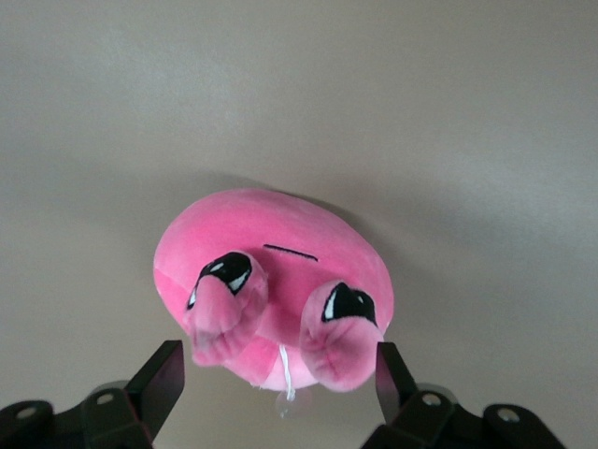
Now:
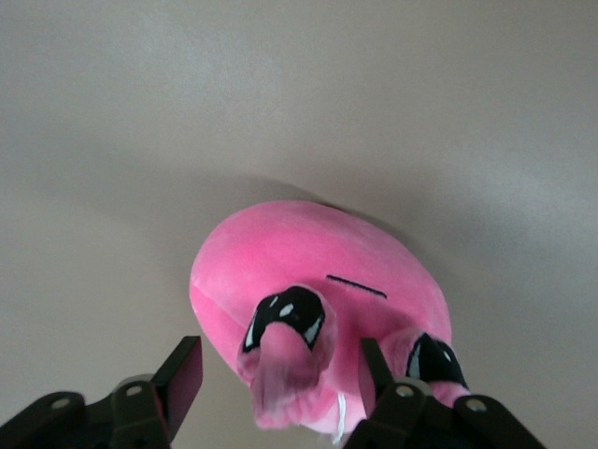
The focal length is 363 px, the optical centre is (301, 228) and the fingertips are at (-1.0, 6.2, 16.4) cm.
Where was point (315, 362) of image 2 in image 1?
[238, 306]
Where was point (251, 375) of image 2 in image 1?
[191, 325]
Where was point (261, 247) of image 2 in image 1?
[208, 226]
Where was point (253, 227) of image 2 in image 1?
[203, 211]
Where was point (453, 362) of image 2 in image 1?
[366, 304]
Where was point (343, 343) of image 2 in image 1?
[277, 300]
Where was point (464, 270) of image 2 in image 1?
[411, 244]
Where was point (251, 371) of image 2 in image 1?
[191, 321]
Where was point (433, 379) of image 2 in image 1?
[343, 315]
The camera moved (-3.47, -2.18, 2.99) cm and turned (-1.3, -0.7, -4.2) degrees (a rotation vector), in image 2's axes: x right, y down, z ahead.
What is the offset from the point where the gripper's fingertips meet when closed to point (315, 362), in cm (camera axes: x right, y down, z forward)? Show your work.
In image 1: (238, 306)
Lens distortion: small
Without the rotation = (238, 306) rotated by (1.3, 0.7, 4.2) degrees = (238, 293)
Parallax in x = 238 - 315 = -77 px
Pixels from centre = 238 - 301 = -63 px
Depth = (focal length * move right - pixels from centre * move ahead) / parallax = (363 * (-3.47) - (-63) * 2.99) / (-77) = (-1259.61 - (-188.37)) / (-77) = -1071.24 / (-77) = 13.9 cm
Right of the camera = (x - centre x) * depth / focal length = (315 - 301) * 13.9 / 363 = 0.5 cm
Down from the camera = (y - centre y) * depth / focal length = (362 - 228) * 13.9 / 363 = 5.1 cm
Offset = (right, down, depth) - fingertips = (0.5, 5.1, 13.9) - (-1.0, 6.2, 16.4) = (1.5, -1.1, -2.5) cm
Would the fingertips close on that exact spot? maybe
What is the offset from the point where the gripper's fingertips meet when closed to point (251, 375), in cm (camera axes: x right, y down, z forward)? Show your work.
In image 1: (191, 325)
Lens distortion: small
Without the rotation = (191, 325) rotated by (1.3, 0.7, 4.2) degrees = (190, 308)
Parallax in y = 308 - 375 = -67 px
Pixels from centre = 308 - 228 = 80 px
Depth = (focal length * move down - pixels from centre * move ahead) / parallax = (363 * (-2.18) - 80 * 2.99) / (-67) = (-791.34 - 239.2) / (-67) = -1030.54 / (-67) = 15.4 cm
Right of the camera = (x - centre x) * depth / focal length = (251 - 301) * 15.4 / 363 = -2.1 cm
Down from the camera = (y - centre y) * depth / focal length = (375 - 228) * 15.4 / 363 = 6.2 cm
Offset = (right, down, depth) - fingertips = (-2.1, 6.2, 15.4) - (-1.0, 6.2, 16.4) = (-1.1, 0.0, -1.0) cm
Would the fingertips close on that exact spot? yes
